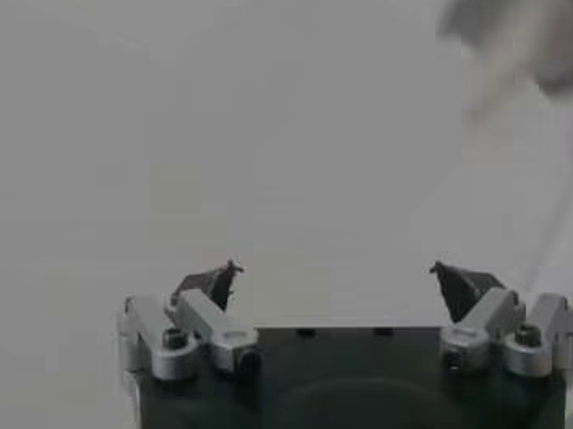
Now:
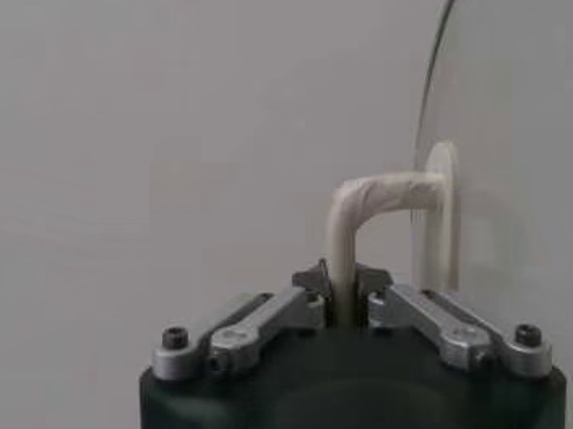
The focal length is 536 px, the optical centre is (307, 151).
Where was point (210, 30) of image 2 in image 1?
out of view
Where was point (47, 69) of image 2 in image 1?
out of view
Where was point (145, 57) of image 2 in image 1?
out of view
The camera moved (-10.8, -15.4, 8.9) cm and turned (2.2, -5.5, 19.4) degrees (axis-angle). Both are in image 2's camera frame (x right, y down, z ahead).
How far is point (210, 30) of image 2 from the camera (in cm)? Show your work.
In image 1: out of view, so can't triangulate
Depth by eye ≈ 52.4 cm
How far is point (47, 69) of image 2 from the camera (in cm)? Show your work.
In image 1: out of view, so can't triangulate
Depth by eye ≈ 53.3 cm
